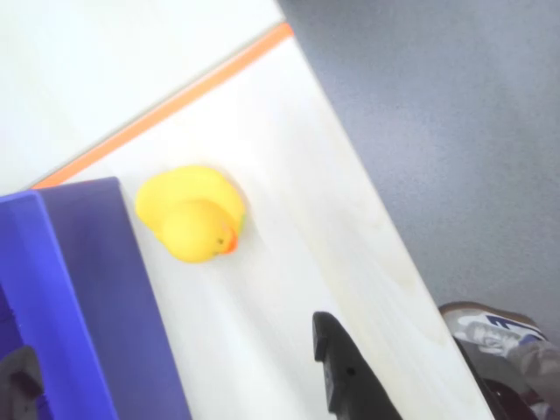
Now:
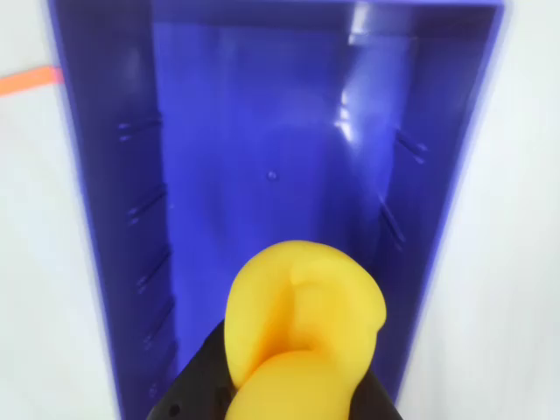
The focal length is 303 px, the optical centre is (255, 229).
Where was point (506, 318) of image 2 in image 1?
[302, 373]
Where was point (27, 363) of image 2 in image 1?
out of view
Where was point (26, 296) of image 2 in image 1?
out of view
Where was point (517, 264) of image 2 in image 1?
[288, 323]
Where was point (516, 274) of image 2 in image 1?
[291, 331]
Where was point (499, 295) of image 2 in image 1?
[286, 353]
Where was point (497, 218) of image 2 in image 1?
[256, 291]
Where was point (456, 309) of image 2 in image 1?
[259, 376]
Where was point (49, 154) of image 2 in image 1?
out of view
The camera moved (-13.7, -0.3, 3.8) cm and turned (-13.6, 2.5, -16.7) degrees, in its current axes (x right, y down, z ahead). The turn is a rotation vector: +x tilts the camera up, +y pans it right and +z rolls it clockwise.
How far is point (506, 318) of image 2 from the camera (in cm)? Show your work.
In image 1: (302, 373)
Lens distortion: small
With the camera's turn undone = (302, 373) rotated by (13.6, -2.5, 16.7) degrees = (256, 298)
Disparity in x = 256 - 506 = -250 px
Pixels from centre = 256 - 255 = 1 px
Depth = (focal length * move right - pixels from centre * move ahead) / disparity = (303 * (-13.7) - 1 * 3.8) / (-250) = (-4151.1 - 3.8) / (-250) = -4154.9 / (-250) = 16.6 cm
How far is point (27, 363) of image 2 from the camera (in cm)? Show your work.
In image 1: out of view, so can't triangulate
Depth by eye: about 21.8 cm
